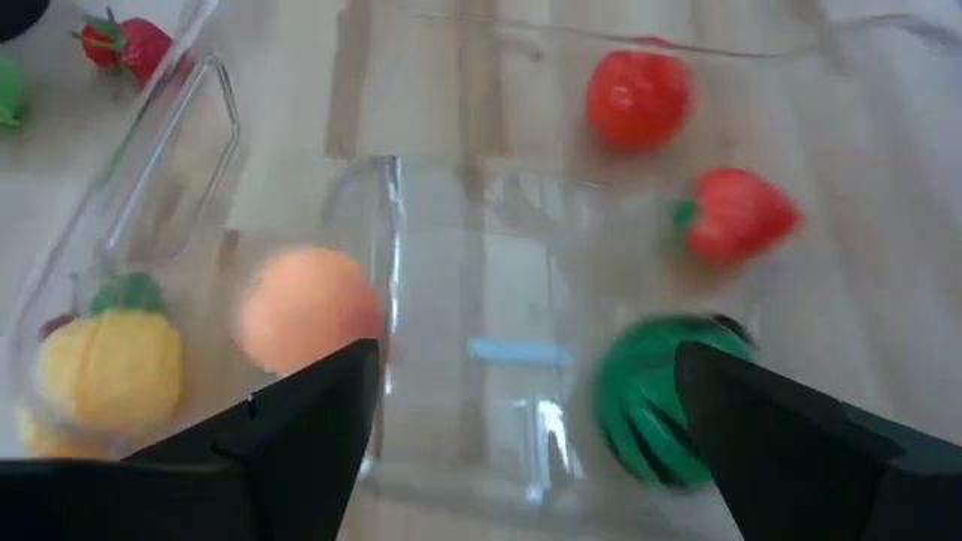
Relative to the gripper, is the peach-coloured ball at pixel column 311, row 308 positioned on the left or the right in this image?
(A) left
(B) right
A
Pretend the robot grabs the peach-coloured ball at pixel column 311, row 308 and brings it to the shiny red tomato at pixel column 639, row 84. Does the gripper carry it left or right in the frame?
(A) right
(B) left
A
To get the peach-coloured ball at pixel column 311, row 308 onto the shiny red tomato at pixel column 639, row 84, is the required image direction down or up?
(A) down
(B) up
B
